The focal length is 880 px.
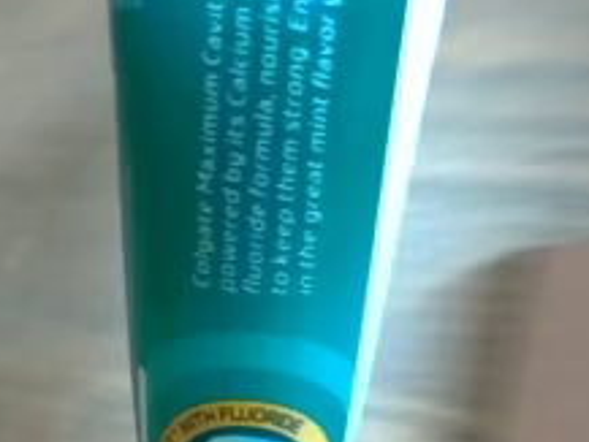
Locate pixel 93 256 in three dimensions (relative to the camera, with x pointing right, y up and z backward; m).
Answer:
(-0.058, -0.010, -0.251)

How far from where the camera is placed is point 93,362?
24.8 cm

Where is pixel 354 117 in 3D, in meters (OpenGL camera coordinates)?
(0.003, 0.006, -0.050)

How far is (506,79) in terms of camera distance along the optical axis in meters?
0.279

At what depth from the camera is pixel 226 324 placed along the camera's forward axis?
0.055 metres

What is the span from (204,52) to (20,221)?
0.213m

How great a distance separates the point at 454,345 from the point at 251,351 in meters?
0.220

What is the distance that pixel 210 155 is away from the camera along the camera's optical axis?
0.051 m

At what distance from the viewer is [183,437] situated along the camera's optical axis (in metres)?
0.059

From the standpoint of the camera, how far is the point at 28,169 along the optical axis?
0.823 feet

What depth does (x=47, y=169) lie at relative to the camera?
0.252 m

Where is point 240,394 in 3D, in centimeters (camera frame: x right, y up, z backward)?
(-0.4, -1.1, -5.7)

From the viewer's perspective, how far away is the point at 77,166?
25.3 centimetres

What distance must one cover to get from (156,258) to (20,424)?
0.208 m

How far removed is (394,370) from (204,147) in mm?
221

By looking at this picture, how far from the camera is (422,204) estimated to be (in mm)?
270
